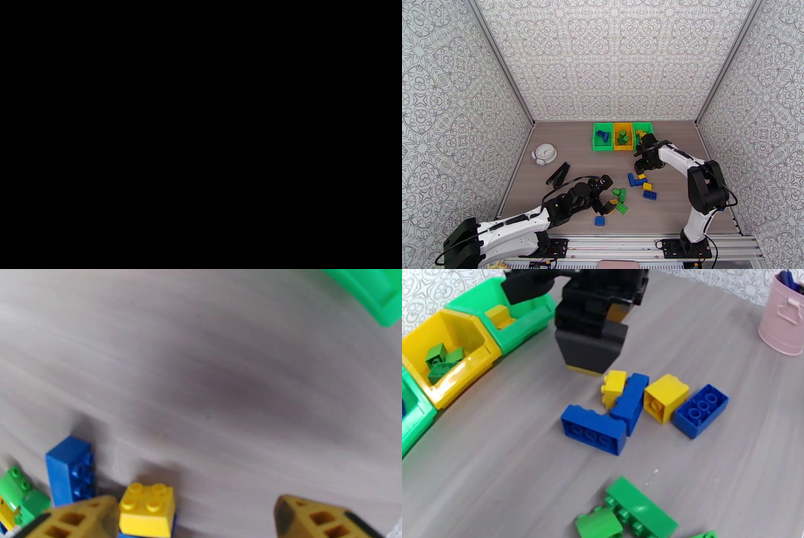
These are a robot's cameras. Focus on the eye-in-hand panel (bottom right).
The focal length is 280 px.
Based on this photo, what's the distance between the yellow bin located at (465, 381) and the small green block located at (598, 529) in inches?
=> 10 in
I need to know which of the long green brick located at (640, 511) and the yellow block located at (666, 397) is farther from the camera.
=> That's the yellow block.
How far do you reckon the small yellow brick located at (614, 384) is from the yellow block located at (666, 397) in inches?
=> The distance is about 2 in.
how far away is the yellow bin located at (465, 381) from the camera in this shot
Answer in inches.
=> The depth is 12 in.
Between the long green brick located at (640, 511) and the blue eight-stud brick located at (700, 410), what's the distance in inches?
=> Looks like 5 in.
